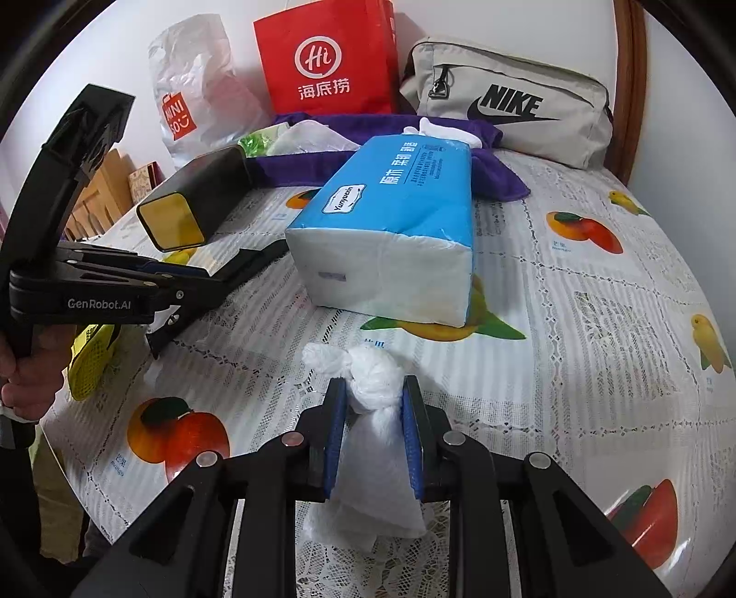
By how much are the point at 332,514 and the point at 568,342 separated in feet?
0.48

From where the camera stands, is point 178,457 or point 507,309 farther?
point 507,309

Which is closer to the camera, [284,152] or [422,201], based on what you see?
[422,201]

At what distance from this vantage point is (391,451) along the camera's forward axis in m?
0.10

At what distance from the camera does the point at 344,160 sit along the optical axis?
248 millimetres

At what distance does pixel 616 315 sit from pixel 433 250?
143 millimetres

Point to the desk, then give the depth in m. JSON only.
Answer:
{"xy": [575, 295], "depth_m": 0.154}

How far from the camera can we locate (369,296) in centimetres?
14.6

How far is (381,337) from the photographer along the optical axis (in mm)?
146

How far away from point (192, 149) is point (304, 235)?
0.53m

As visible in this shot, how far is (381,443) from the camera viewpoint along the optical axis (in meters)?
0.10

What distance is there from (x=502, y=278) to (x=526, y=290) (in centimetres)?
1.8

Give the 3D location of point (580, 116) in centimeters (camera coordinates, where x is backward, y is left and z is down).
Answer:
(-26.2, -31.1, -29.7)

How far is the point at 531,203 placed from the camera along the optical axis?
229 mm

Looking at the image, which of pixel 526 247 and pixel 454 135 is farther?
pixel 454 135

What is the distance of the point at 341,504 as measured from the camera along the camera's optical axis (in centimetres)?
9.0

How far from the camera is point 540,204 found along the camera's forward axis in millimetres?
228

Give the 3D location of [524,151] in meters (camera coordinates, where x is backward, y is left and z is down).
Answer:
(-0.337, -0.229, -0.248)
